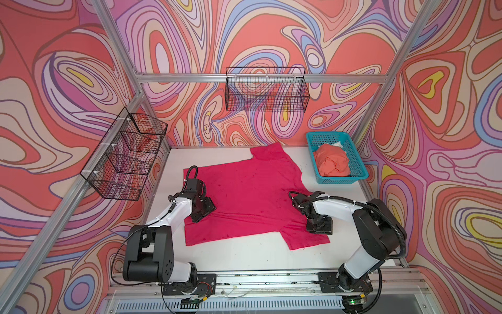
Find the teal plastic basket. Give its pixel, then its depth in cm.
(313, 140), 120.7 cm
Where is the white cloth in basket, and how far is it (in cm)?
(339, 145), 120.3 cm
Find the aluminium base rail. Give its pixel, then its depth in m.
(265, 292), 0.736 m
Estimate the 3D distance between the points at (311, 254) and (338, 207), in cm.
36.3
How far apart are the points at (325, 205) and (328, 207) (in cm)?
1.3
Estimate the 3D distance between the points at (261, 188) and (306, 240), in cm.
34.0
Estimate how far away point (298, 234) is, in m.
0.886
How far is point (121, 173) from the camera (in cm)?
76.9
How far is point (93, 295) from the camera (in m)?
0.663
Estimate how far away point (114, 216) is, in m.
0.786
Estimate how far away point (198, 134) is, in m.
1.207
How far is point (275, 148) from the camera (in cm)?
122.9
